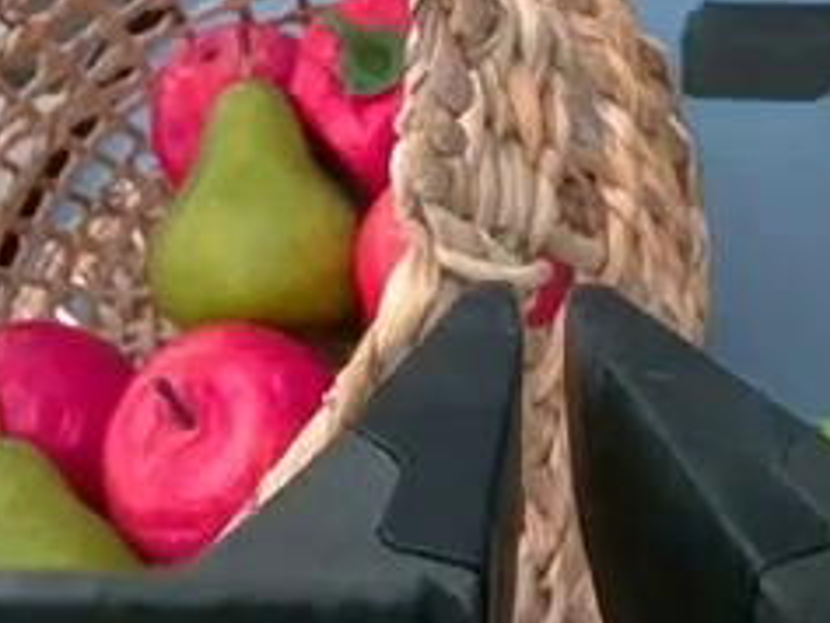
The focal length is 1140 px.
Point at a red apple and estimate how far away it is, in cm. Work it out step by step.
Location: (239, 50)
Edges: (155, 139), (273, 29)
Apparent span = sqrt((273 - 155)**2 + (139 - 29)**2) = 161 px
True span ~ 6.4 cm
Distance from the camera = focal length * true span / apparent span = 1140 * 6.4 / 161 = 45.3 cm
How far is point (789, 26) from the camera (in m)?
0.239
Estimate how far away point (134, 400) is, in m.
0.360
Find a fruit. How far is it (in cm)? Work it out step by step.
Location: (225, 397)
Edges: (124, 533), (274, 330)
Apparent span = sqrt((274 - 124)**2 + (533 - 330)**2) = 252 px
True span ~ 7.5 cm
Distance from the camera = focal length * true span / apparent span = 1140 * 7.5 / 252 = 33.9 cm
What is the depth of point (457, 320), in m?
0.095
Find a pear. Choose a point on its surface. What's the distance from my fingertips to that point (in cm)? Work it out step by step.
Where the fingertips would meet: at (538, 345), depth ~ 11.0 cm
Pear: at (257, 225), depth ~ 38.5 cm
Forward = object depth - fingertip depth = 38.5 - 11.0 = 27.5 cm
Right of the fingertips ~ -7.0 cm
Down from the fingertips ~ 0.7 cm
Total distance = sqrt(forward**2 + right**2 + down**2) = sqrt(27.5**2 + (-7.0)**2 + 0.7**2) = 28.4 cm
